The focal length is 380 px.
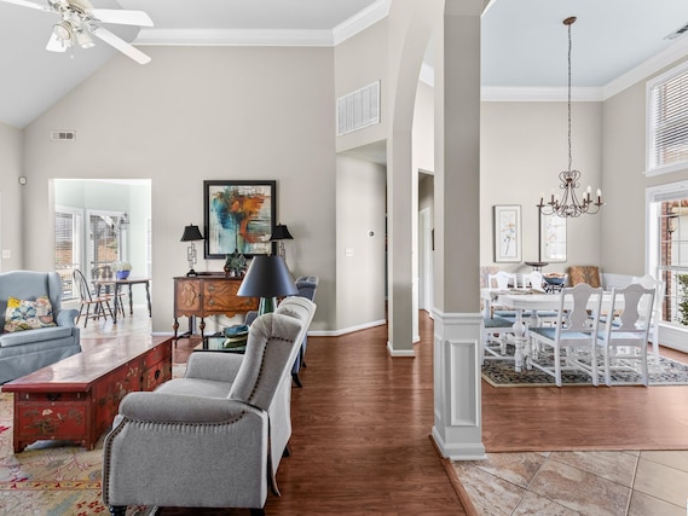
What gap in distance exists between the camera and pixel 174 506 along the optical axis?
1.94 metres

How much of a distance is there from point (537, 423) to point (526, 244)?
440 cm

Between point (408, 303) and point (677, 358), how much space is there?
343 centimetres

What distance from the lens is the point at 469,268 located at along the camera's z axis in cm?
251

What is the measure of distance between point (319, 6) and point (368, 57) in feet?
2.97

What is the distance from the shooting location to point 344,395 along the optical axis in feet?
11.5

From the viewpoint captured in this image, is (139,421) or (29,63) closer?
(139,421)

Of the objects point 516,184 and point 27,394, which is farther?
point 516,184

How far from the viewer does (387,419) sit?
3012 millimetres

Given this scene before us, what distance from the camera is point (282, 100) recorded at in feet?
19.4

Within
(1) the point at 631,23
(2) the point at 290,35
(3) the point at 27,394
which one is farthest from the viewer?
(2) the point at 290,35

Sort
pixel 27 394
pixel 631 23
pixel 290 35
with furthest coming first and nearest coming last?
pixel 290 35
pixel 631 23
pixel 27 394

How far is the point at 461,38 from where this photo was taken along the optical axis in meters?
2.51

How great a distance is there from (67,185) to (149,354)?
6534 mm

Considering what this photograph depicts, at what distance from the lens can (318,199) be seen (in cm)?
594

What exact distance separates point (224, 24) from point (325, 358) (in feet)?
16.4

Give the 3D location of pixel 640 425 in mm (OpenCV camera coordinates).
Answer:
(2253, 1278, 2891)

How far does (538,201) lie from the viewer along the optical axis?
6.71 metres

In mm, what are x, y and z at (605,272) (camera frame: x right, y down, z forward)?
(4480, 250, 6524)

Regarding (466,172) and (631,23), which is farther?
(631,23)

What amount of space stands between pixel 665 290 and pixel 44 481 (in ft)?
23.5

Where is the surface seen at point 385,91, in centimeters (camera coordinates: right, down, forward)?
(56, -227, 520)

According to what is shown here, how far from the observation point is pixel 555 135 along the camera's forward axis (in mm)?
6689
